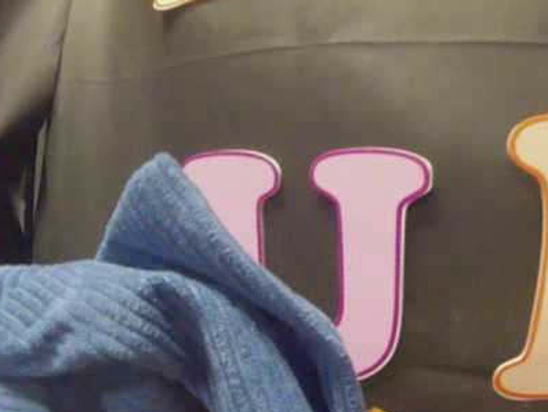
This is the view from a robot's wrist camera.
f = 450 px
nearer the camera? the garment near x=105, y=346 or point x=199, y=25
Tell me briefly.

Looks like the garment near x=105, y=346.

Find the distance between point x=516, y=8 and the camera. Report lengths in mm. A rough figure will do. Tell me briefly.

It's roughly 378 millimeters from the lens.

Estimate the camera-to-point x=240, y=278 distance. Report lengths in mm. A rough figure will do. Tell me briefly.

105 millimeters, roughly.

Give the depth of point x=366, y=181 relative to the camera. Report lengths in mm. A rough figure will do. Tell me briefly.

I'd say 433 millimeters.

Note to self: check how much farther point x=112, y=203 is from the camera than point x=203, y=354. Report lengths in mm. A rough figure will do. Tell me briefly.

Depth difference is 536 millimeters.

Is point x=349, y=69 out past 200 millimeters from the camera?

yes

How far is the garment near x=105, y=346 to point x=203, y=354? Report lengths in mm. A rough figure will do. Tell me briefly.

Just about 26 millimeters.

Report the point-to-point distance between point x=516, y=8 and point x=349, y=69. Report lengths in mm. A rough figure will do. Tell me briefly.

About 203 millimeters.

